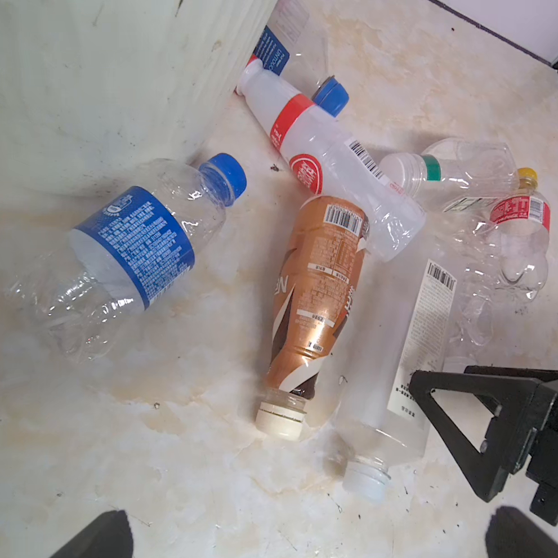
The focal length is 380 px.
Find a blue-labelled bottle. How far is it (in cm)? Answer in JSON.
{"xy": [133, 248], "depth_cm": 20.2}
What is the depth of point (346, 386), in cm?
30.6
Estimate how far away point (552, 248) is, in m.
0.517
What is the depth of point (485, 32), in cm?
56.8
